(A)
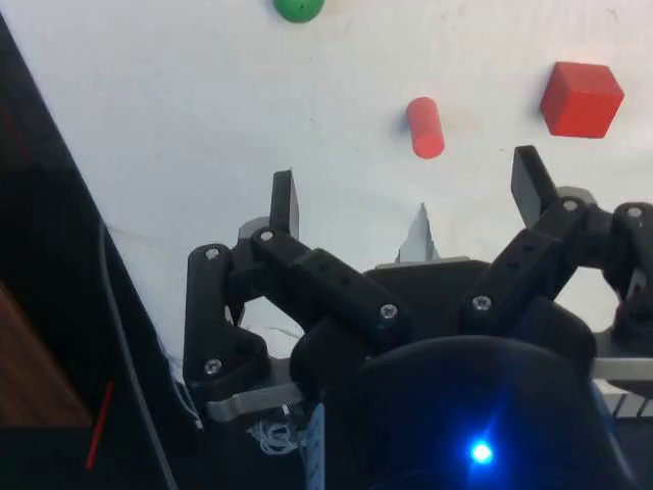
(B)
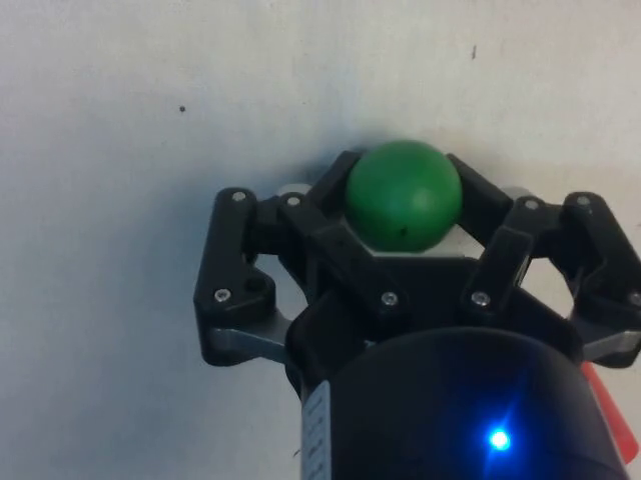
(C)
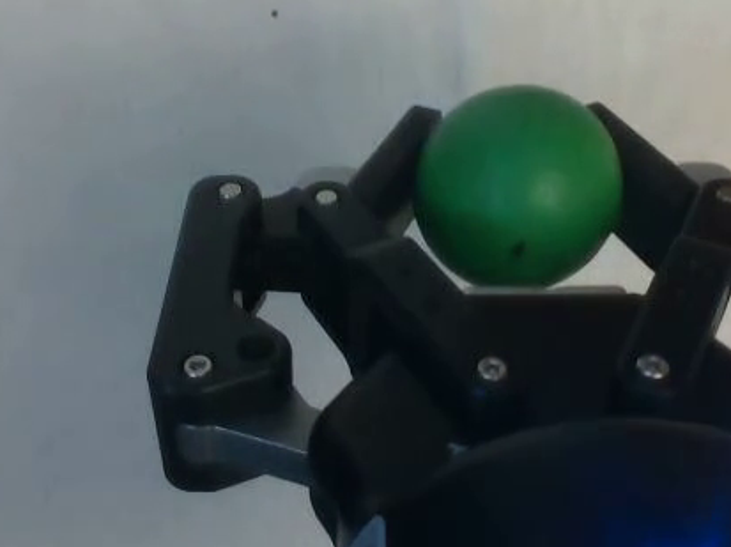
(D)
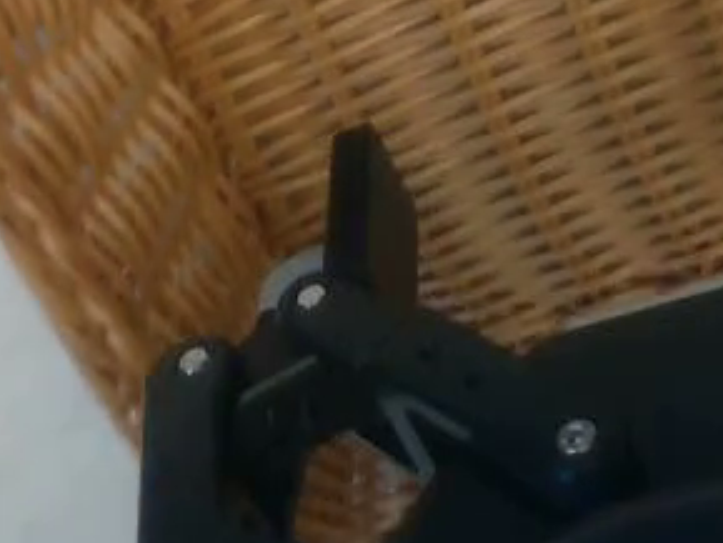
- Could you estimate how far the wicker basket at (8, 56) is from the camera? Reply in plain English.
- The camera is 29 cm from the wicker basket at (8, 56).
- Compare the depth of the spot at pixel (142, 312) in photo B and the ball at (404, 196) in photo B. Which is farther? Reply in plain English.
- I'd go with the spot at pixel (142, 312) in photo B.
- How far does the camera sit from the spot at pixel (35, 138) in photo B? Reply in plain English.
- That's 24 cm.
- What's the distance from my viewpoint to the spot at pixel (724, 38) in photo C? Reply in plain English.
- About 37 cm.
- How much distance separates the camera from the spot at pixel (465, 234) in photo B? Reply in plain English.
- That's 30 cm.
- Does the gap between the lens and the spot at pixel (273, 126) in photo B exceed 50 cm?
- no
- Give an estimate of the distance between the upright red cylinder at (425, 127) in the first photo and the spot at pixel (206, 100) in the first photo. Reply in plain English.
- It's about 22 cm.
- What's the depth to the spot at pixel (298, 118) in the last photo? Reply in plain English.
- It's 33 cm away.
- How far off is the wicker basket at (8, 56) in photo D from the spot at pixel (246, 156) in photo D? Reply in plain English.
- They're about 6 cm apart.
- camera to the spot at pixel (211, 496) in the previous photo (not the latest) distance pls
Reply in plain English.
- About 50 cm.
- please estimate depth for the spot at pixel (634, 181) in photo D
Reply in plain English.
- It's roughly 33 cm from the lens.
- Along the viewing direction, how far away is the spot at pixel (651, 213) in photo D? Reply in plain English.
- The spot at pixel (651, 213) in photo D sits about 34 cm away.
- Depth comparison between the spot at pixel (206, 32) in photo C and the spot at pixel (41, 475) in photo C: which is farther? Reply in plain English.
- The spot at pixel (41, 475) in photo C.
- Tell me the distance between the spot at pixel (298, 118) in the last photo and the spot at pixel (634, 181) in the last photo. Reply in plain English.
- Around 8 cm.
